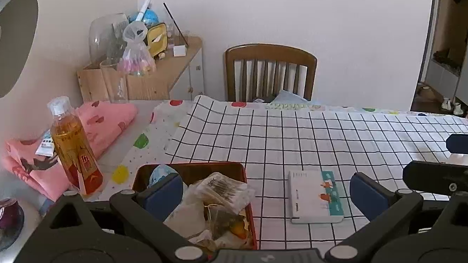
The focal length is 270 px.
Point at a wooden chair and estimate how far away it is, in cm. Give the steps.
Pixel: (269, 71)
Edges: (224, 72), (315, 73)
Apparent size = √((315 − 224)² + (73 − 72)²) = 91 px
Actual size ≈ 45.2 cm
Depth = focal length × actual size / apparent size = 270 × 45.2 / 91 = 134.1 cm
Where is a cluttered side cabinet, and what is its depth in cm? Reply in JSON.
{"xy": [164, 64], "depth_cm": 99.0}
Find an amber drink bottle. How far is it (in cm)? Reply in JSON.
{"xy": [74, 149], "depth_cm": 36.5}
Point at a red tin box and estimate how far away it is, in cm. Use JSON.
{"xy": [250, 216], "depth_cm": 33.9}
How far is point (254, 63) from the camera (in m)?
1.33
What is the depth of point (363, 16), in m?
1.27
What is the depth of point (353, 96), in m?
1.49
